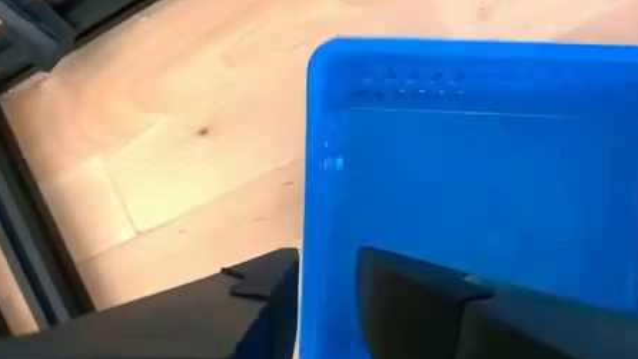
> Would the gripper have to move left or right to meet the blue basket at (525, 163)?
Hmm, right.
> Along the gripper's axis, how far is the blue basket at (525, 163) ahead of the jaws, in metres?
Roughly 0.099 metres.
